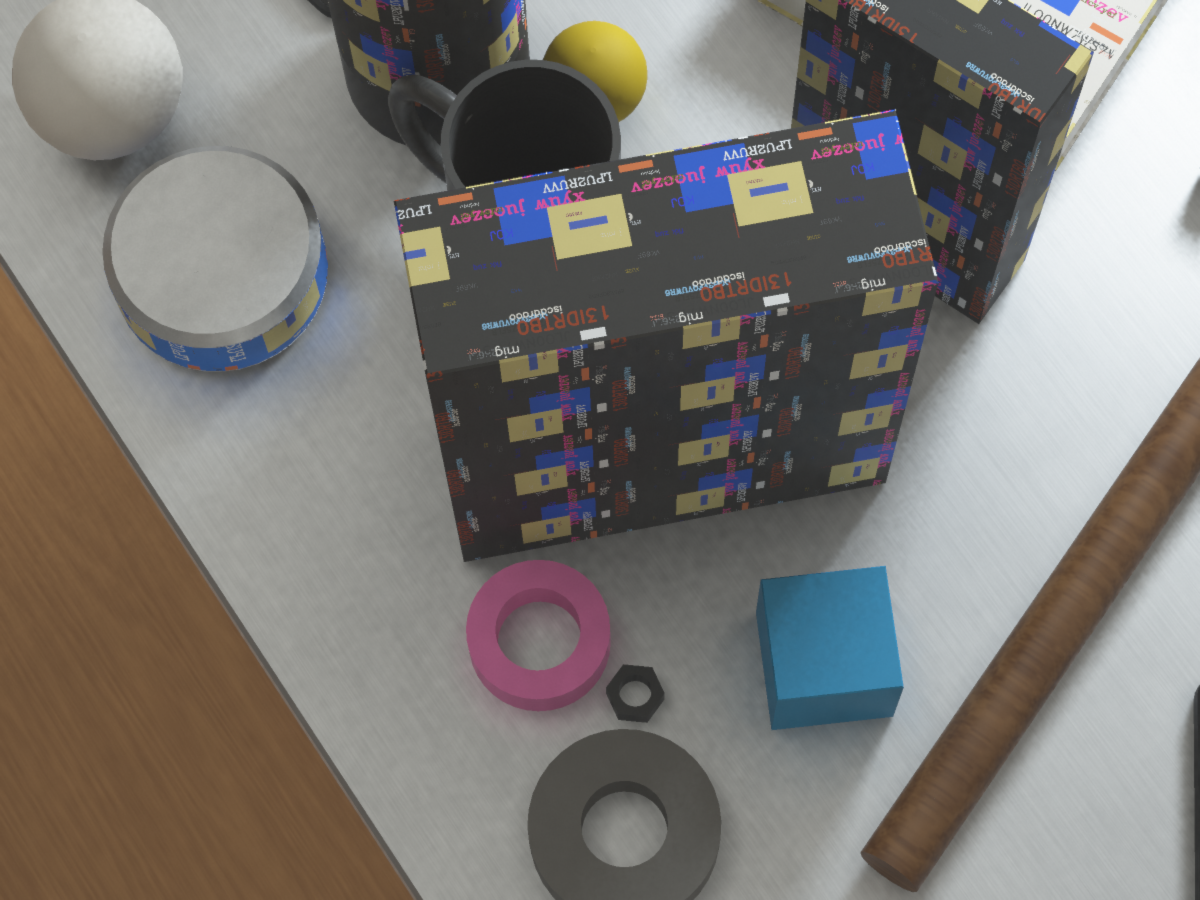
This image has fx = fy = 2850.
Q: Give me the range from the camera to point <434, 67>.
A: That's 108.3 cm.
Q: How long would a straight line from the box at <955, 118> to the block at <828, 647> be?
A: ~19.7 cm
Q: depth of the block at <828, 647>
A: Around 103.5 cm.
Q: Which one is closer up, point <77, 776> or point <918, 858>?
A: Point <918, 858>, by the look of it.
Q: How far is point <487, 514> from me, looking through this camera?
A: 104.5 cm from the camera.
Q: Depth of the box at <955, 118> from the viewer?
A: The camera is 98.7 cm from the box at <955, 118>.
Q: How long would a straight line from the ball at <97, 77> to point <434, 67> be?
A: Close to 13.1 cm.
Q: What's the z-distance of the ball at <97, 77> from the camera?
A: About 109.6 cm from the camera.
